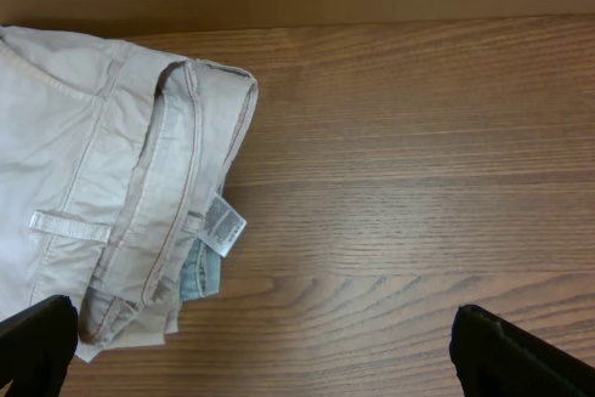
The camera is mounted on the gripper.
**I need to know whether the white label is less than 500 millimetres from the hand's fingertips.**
Yes.

